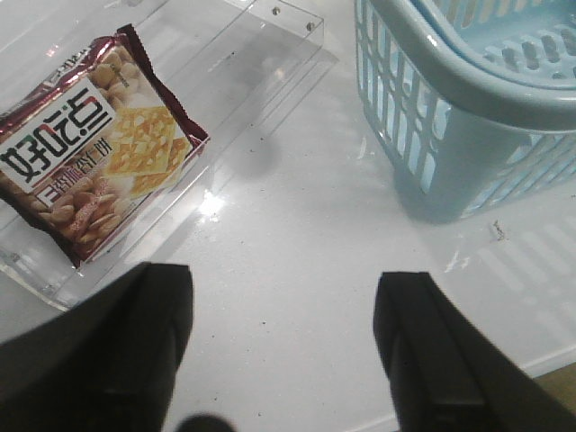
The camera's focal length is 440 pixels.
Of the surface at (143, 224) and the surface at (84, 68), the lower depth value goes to the surface at (84, 68).
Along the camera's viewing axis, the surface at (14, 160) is 28 centimeters out.
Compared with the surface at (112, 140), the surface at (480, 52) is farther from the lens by 12 centimeters.
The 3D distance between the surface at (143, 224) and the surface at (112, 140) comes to 8 centimeters.
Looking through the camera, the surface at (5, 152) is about 27 centimeters away.
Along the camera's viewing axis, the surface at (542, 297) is 32 centimeters out.
